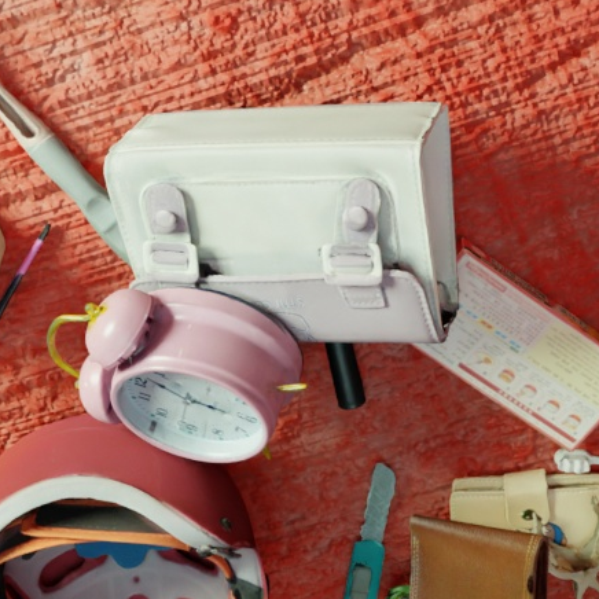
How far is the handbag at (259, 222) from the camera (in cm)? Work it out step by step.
Opposite edges: (107, 195), (453, 195)
Real span ≈ 21.4 cm
Span in pixels = 453 − 107 = 346 px
Focal length ≈ 1260 px
Depth = focal length × real span / span in pixels = 1260 × 21.4 / 346 = 77.9 cm
